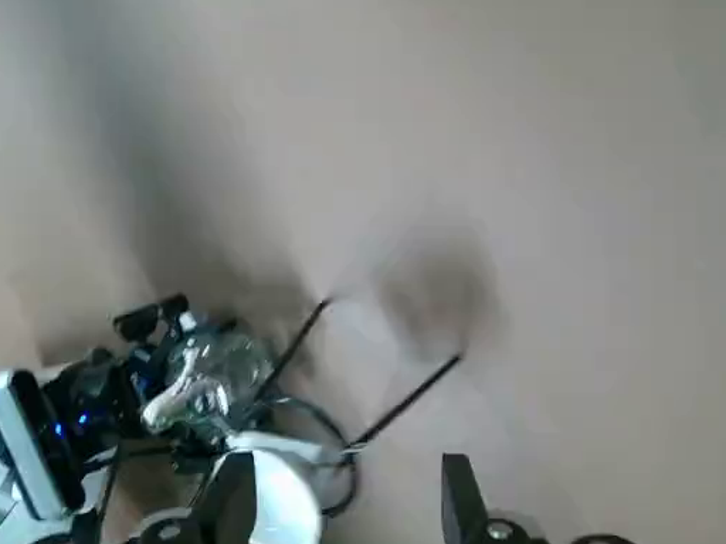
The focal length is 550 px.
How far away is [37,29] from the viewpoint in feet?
1.52

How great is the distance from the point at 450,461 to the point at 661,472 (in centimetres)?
29.4

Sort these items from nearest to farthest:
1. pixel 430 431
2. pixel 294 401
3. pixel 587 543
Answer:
pixel 587 543 → pixel 430 431 → pixel 294 401

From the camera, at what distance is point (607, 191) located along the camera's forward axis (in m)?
0.32

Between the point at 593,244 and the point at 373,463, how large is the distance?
25.6 cm

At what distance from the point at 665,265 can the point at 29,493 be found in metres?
0.41

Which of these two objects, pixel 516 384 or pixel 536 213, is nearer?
pixel 536 213

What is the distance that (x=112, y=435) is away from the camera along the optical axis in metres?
0.36

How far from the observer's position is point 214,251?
45.8 centimetres

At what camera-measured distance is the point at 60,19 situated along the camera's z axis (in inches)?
17.77

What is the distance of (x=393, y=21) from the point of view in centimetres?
34.0

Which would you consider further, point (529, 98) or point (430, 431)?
point (430, 431)

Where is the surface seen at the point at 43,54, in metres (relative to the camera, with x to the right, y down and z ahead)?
(-0.269, -0.183, 0.471)

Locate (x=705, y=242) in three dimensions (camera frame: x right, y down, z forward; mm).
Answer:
(194, -16, 303)

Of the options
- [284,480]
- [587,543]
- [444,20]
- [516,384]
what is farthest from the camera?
[516,384]

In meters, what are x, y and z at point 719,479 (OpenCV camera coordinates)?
(0.229, 0.134, 0.340)

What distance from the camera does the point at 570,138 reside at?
12.48 inches

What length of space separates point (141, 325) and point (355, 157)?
0.20 meters

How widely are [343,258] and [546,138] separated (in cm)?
16.5

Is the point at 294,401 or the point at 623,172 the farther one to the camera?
the point at 294,401

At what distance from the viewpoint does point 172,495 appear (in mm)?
589

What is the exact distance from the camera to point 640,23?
285mm

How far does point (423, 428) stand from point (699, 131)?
0.903 ft
